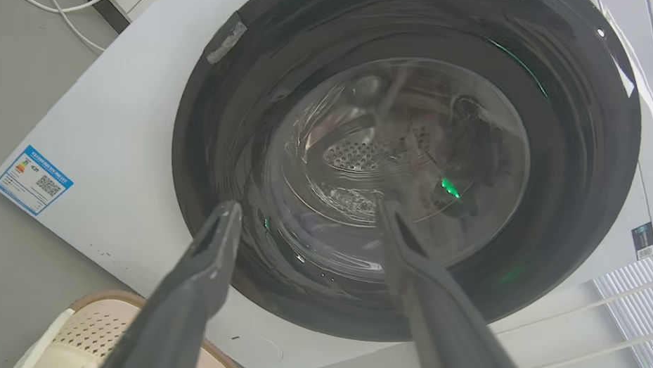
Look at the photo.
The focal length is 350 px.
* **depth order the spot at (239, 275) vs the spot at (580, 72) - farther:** the spot at (239, 275)
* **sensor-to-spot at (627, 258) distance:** 19.0 inches
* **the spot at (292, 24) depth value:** 11.9 inches
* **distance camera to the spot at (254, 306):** 22.3 inches
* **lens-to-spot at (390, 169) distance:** 18.2 inches
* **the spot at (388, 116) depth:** 16.4 inches
